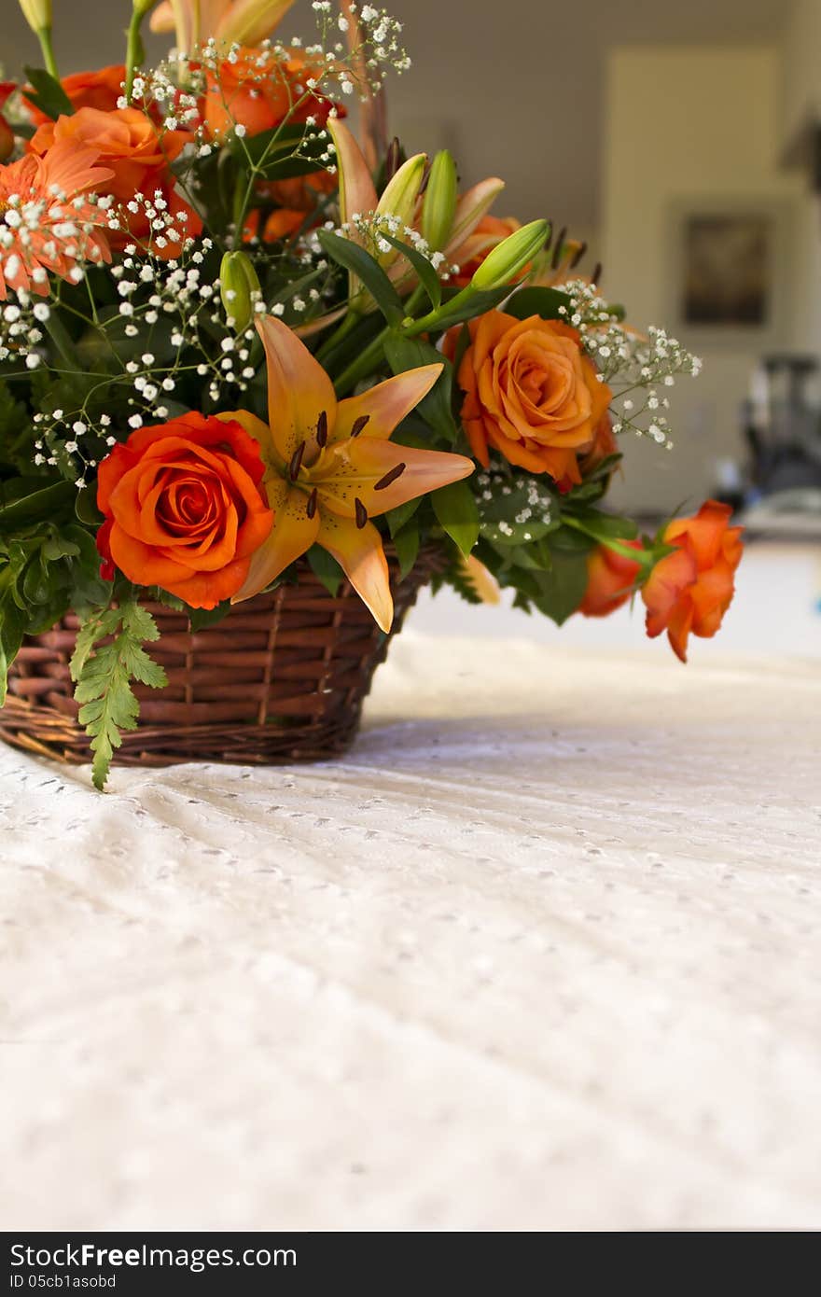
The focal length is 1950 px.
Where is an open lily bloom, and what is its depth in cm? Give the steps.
Pixel: (338, 467)
Opposite edges: (291, 329), (382, 628)
Size in pixels = sqrt((382 - 291)^2 + (628 - 329)^2) = 313 px
True size: about 12.4 cm
Depth = focal length * true size / size in pixels = 1950 * 12.4 / 313 = 77.3 cm
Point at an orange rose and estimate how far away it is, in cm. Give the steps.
Pixel: (183, 508)
Opposite edges: (173, 592), (196, 414)
Size in pixels = sqrt((196 - 173)^2 + (592 - 414)^2) = 179 px
True size: about 6.8 cm
Depth = focal length * true size / size in pixels = 1950 * 6.8 / 179 = 74.1 cm
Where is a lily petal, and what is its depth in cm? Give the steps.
Pixel: (378, 466)
Opposite edges: (312, 481), (472, 465)
Size in pixels = sqrt((472 - 312)^2 + (481 - 465)^2) = 161 px
True size: about 6.5 cm
Depth = focal length * true size / size in pixels = 1950 * 6.5 / 161 = 78.7 cm
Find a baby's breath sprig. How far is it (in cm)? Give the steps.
Pixel: (629, 362)
Opposite edges: (574, 280), (672, 446)
Size in pixels = sqrt((672 - 574)^2 + (446 - 280)^2) = 193 px
True size: about 8.6 cm
Depth = focal length * true size / size in pixels = 1950 * 8.6 / 193 = 86.9 cm
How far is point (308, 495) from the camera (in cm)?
78.7
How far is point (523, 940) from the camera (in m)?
0.61
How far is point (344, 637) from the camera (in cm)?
87.6
